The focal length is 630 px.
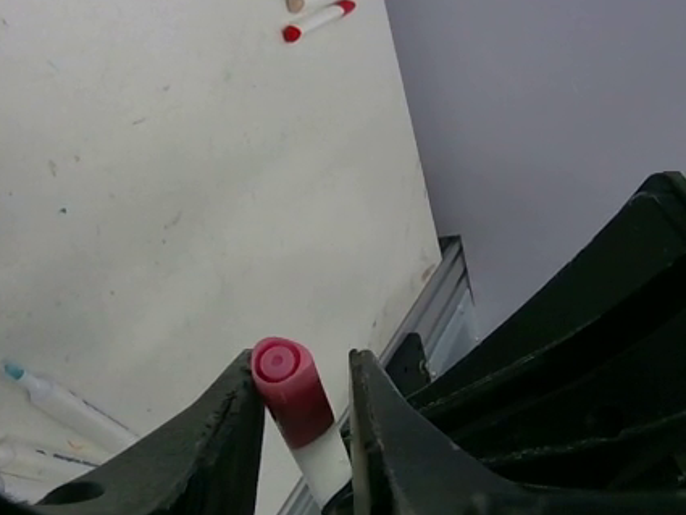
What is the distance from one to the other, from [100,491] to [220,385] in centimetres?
4.5

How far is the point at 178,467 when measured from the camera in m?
0.082

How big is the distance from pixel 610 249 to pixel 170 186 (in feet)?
0.860

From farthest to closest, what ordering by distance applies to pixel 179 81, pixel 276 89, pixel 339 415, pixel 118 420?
pixel 339 415 → pixel 276 89 → pixel 179 81 → pixel 118 420

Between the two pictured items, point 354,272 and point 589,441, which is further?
point 354,272

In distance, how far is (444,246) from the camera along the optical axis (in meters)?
0.799

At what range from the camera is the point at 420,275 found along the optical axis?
2.279ft

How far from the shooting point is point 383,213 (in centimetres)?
61.9

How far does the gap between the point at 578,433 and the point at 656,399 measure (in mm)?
20

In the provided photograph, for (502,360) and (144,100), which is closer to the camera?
(502,360)

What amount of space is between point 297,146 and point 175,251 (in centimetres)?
16.1

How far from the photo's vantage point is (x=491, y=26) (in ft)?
2.183

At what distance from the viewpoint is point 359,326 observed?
559 mm

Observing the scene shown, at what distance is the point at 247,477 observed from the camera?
0.119m

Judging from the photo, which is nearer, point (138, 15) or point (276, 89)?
point (138, 15)

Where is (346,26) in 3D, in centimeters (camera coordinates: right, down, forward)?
(0.3, -21.0, 56.9)

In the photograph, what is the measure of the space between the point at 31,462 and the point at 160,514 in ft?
0.802

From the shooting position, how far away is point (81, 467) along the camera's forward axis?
0.956ft

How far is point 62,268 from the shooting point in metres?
0.294

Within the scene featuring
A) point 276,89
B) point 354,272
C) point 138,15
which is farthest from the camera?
point 354,272

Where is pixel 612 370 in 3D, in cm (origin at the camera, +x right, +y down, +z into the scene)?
(6.8, 2.9, 15.9)

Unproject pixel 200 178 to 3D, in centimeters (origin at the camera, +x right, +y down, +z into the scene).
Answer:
(-8.6, -4.8, 38.4)

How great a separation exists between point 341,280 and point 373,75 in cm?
21.7
